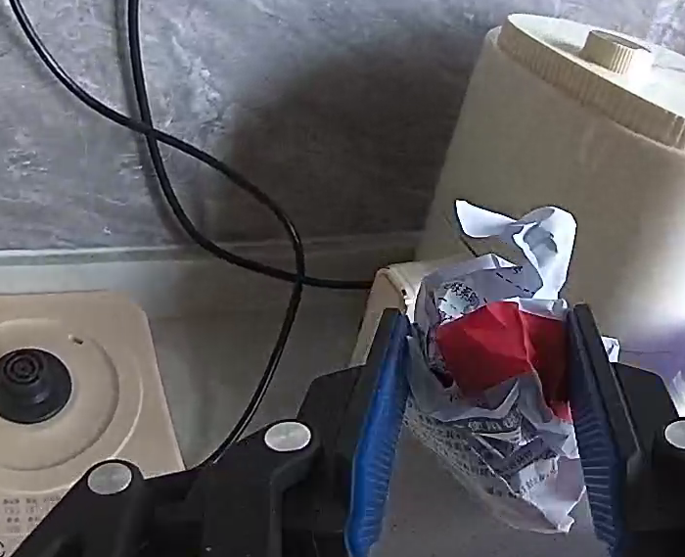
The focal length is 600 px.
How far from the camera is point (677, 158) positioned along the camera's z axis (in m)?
0.222

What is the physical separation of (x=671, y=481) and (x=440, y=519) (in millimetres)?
297

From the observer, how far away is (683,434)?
0.246 feet

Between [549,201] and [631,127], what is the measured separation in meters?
0.057

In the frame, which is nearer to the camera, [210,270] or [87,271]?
[87,271]

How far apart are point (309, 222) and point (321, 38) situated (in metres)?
0.142

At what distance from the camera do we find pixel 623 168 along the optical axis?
240mm

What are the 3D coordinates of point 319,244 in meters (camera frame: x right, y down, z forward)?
(-0.018, -0.026, 0.469)

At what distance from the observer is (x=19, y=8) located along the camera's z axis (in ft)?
0.901

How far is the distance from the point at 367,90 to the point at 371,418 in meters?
0.343

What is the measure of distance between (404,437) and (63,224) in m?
0.268

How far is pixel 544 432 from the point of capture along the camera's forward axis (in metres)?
0.116

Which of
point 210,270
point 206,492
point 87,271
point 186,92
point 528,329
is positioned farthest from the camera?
point 210,270

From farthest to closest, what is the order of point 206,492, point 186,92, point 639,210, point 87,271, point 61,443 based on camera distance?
point 87,271 > point 186,92 > point 61,443 > point 639,210 > point 206,492

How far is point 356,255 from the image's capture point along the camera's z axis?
1.571 feet

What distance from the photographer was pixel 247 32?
346mm

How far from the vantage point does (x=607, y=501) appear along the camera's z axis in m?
0.077

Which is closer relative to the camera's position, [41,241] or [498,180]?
[498,180]

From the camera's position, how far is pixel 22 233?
1.230ft

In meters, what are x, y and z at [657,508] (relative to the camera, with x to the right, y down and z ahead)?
(0.039, 0.032, 0.068)

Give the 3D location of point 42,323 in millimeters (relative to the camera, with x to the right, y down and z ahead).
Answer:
(-203, 37, 371)

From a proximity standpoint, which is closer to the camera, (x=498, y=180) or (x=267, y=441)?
(x=267, y=441)

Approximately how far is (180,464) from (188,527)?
25.7 centimetres
